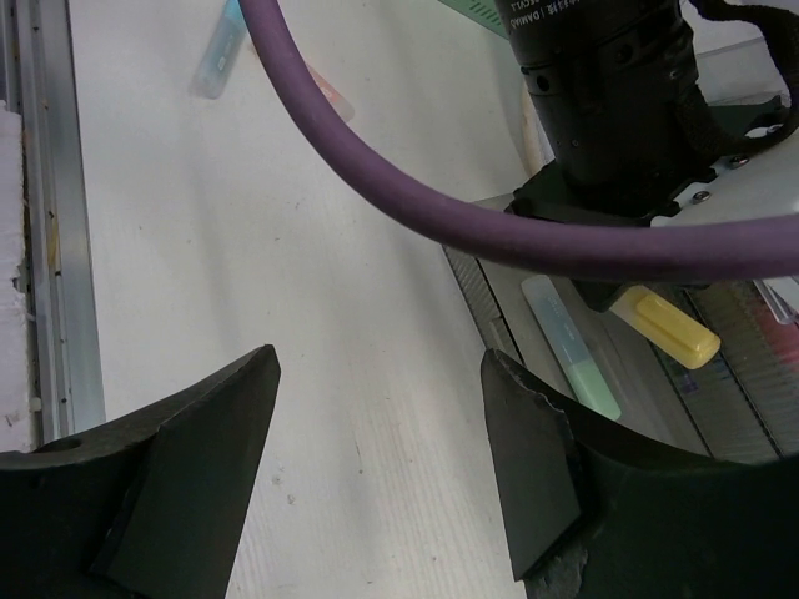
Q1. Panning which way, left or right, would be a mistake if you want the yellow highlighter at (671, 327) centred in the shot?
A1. left

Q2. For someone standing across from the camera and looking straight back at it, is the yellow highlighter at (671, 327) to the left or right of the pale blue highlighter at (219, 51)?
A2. left

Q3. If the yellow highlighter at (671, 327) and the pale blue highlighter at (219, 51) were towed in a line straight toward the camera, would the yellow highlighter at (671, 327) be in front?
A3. yes

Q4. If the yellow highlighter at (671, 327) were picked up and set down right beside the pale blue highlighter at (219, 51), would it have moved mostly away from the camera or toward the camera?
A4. away from the camera

